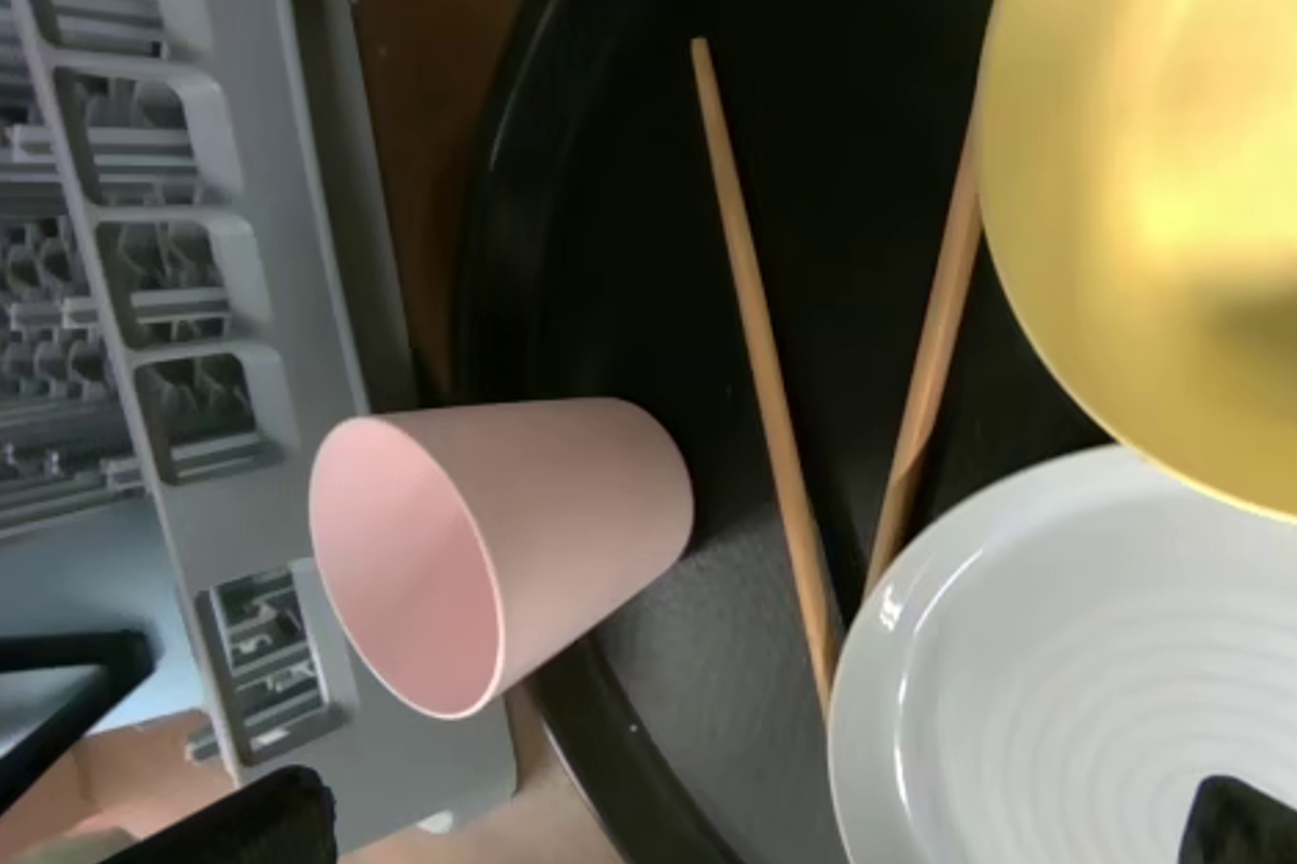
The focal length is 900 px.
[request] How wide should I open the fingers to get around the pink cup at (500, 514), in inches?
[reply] 2.6 inches
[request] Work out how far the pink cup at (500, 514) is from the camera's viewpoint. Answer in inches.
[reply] 8.0 inches
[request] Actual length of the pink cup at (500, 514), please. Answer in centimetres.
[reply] 9.9 centimetres
